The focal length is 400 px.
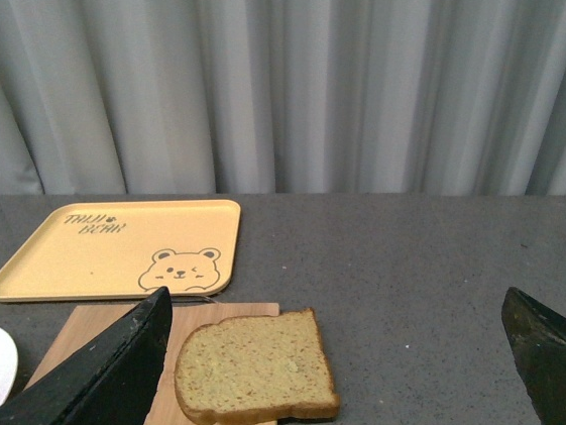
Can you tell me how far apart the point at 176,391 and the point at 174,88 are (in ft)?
1.490

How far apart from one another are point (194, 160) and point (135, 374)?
653 millimetres

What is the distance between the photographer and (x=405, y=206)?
2.266ft

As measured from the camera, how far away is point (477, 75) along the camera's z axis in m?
0.626

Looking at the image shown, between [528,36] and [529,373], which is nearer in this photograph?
[529,373]

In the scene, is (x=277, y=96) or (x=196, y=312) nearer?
(x=196, y=312)

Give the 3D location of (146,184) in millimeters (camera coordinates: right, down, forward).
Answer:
(-251, -52, 749)

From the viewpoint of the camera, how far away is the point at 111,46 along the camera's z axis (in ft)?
2.053

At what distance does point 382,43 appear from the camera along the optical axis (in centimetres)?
62.5

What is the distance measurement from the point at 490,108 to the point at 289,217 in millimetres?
383

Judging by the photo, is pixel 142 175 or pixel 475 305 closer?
pixel 475 305

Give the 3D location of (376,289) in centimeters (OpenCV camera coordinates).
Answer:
(12.0, 9.8, 51.2)

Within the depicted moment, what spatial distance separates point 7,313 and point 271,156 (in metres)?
0.447

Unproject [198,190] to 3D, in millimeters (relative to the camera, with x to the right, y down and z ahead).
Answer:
(-155, -41, 745)

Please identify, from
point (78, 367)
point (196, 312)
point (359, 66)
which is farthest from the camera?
point (359, 66)

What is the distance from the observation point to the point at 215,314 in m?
0.466

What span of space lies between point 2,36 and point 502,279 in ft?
2.662

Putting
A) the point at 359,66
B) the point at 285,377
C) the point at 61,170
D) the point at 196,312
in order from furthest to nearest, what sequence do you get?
the point at 61,170 > the point at 359,66 > the point at 196,312 > the point at 285,377

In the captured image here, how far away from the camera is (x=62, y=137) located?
0.674 meters

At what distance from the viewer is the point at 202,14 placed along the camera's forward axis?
0.609m

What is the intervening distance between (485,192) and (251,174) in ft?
1.473

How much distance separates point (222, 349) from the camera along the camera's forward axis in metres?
0.403

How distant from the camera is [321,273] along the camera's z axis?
21.33 inches
